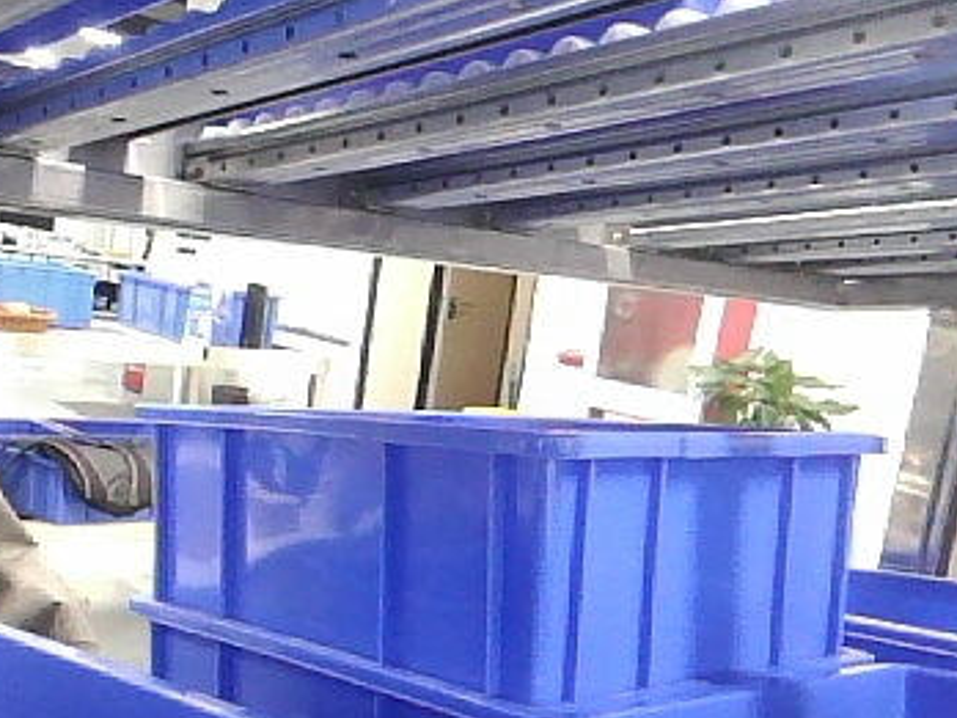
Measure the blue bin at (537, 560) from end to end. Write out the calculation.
Actual span ≈ 48.6 cm
Opposite edges: (159, 542), (843, 576)
Span in the image = √((843 - 159)² + (576 - 542)²) = 685 px
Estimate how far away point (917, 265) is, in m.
1.326
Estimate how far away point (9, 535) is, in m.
2.118
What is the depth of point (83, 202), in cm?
90.8
